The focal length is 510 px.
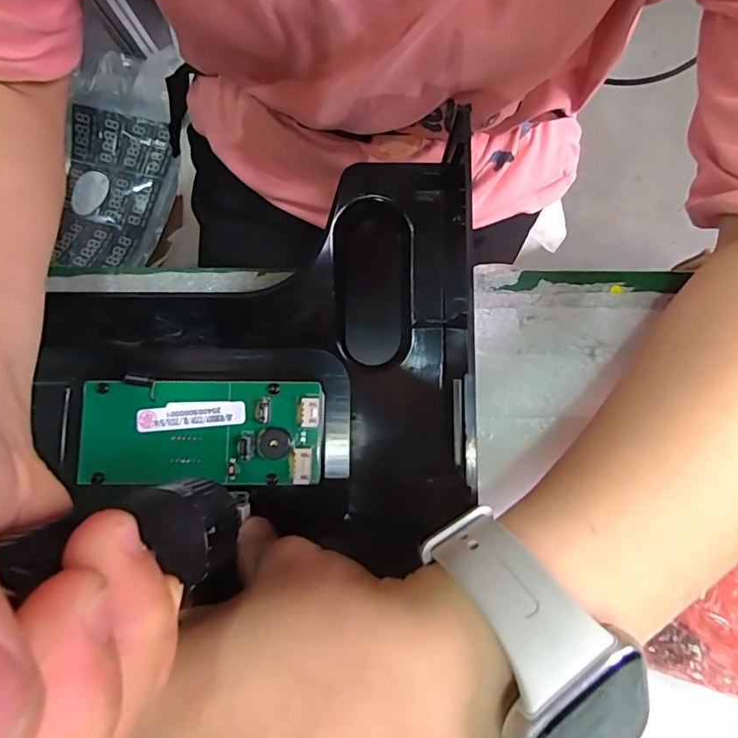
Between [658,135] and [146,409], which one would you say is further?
[658,135]

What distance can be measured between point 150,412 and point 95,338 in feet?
0.146

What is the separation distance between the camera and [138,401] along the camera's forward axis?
0.787 feet

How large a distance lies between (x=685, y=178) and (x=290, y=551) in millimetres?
1147

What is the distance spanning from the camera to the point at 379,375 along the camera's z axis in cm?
24.2

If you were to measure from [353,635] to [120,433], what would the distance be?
0.153 m

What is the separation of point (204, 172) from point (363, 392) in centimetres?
31.5

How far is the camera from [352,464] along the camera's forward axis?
0.245 meters

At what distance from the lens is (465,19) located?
21.0cm

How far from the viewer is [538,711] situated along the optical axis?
0.393ft

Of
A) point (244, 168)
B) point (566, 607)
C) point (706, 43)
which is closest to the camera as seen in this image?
point (566, 607)

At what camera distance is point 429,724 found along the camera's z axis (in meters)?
0.131

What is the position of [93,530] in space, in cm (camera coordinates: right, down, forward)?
(-5.6, 3.2, 10.7)

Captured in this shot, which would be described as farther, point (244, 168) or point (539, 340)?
point (244, 168)

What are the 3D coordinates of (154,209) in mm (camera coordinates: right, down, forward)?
(-352, -265, 811)

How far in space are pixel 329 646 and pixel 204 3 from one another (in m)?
0.260

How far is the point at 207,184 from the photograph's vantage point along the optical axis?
44.2cm

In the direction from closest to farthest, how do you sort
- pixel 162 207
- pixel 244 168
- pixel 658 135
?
pixel 244 168
pixel 162 207
pixel 658 135

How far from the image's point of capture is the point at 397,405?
0.240 m

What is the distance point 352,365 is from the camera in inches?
9.60

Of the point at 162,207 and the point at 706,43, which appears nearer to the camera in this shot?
the point at 706,43

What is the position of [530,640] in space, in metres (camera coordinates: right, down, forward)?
(0.038, 0.062, 0.125)

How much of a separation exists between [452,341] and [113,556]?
0.511 ft
